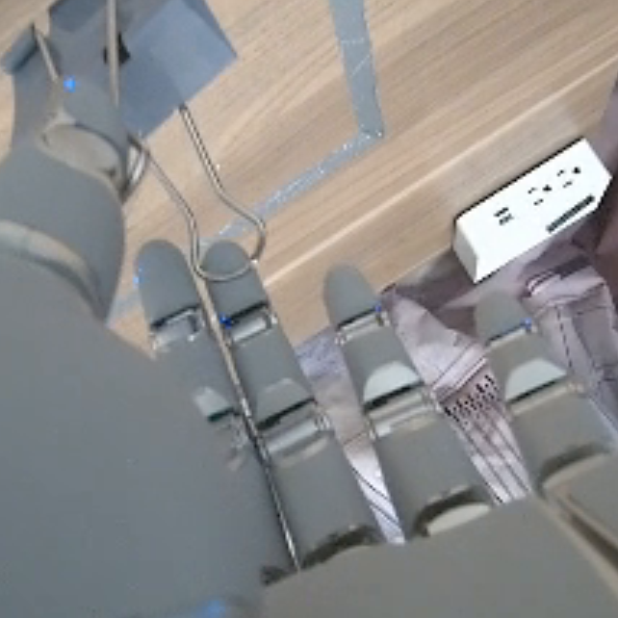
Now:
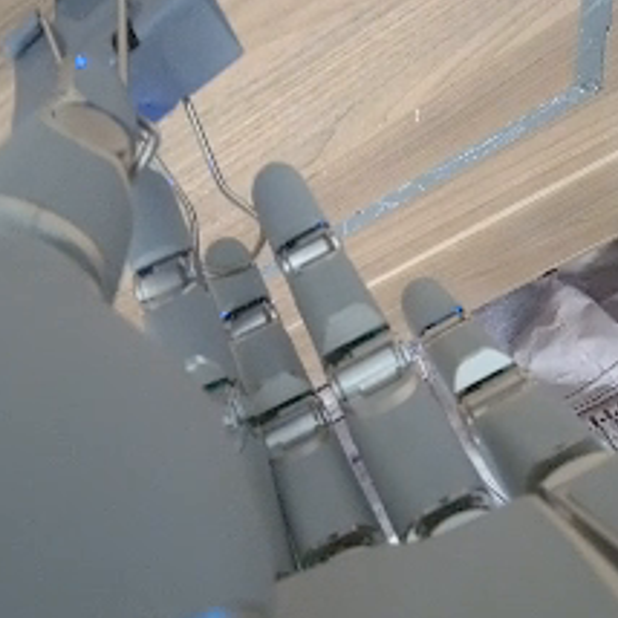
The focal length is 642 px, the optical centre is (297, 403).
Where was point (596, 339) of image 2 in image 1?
[432, 344]
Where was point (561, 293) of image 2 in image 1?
[400, 305]
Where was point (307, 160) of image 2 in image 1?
hidden
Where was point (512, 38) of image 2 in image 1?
[290, 100]
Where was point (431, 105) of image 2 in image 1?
[230, 159]
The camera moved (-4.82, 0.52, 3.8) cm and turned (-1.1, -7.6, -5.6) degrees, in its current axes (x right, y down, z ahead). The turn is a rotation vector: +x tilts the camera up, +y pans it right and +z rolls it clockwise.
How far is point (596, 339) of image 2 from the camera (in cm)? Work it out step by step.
Match in image 1: (432, 344)
Lens distortion: small
With the camera's turn undone = (432, 344) rotated by (1.1, 7.6, 5.6) degrees = (530, 347)
Parallax in x = 530 - 596 = -66 px
Pixels from centre = 530 - 297 = 233 px
Depth = (focal length * move right - pixels from centre * move ahead) / parallax = (642 * (-4.82) - 233 * 3.8) / (-66) = (-3094.44 - 885.4) / (-66) = -3979.84 / (-66) = 60.3 cm
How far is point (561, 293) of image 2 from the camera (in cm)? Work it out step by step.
Match in image 1: (400, 305)
Lens distortion: small, but non-square pixels can throw off triangulation
Estimated depth ~ 63.2 cm
